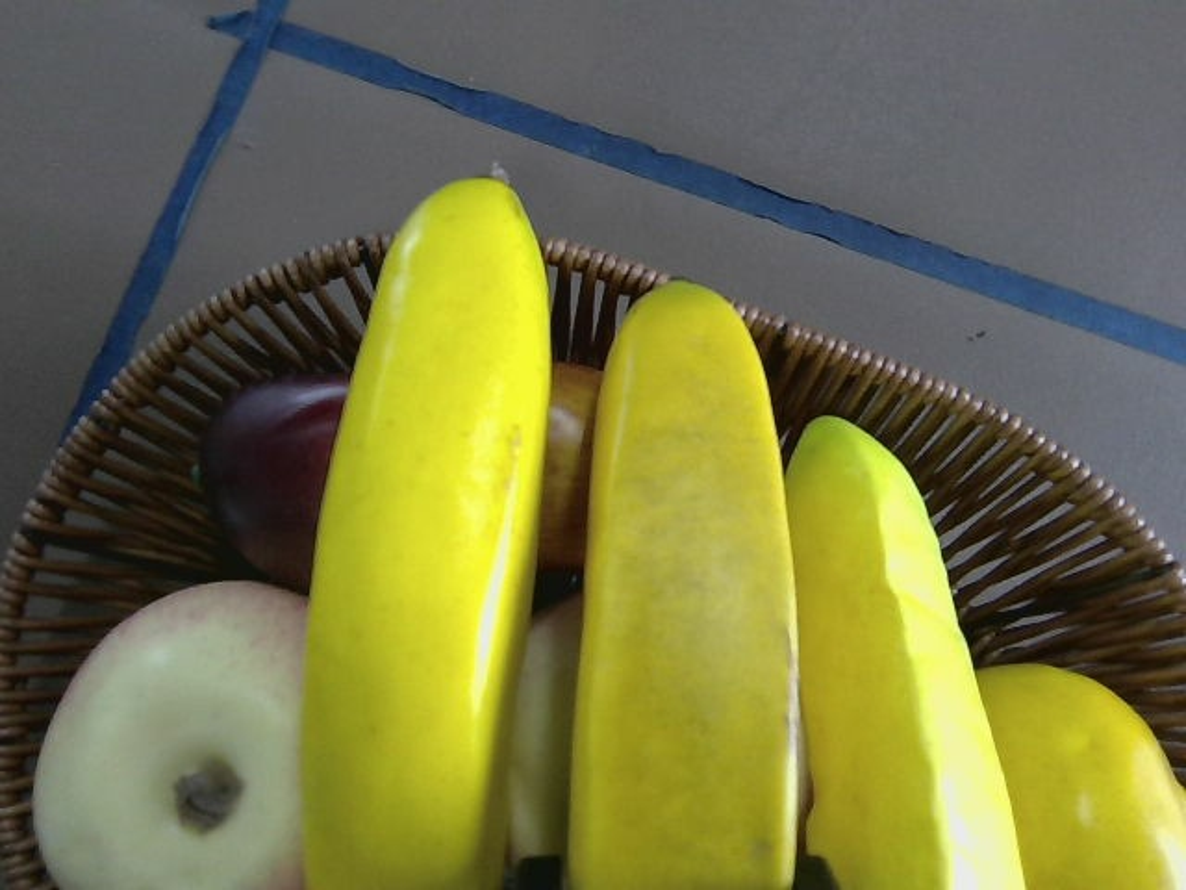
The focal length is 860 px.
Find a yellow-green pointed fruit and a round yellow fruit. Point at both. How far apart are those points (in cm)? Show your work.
Yellow-green pointed fruit: at (686, 783), depth ≈ 11.9 cm
Round yellow fruit: at (1088, 777), depth ≈ 17.1 cm
Offset across the image ≈ 8.8 cm
Depth offset = 17.1 - 11.9 = 5.2 cm
Distance = √(offset across the image² + depth offset²) = √(8.8² + 5.2²) = 10.2 cm
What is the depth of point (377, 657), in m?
0.14
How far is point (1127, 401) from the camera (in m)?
0.25
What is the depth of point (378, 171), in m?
0.27
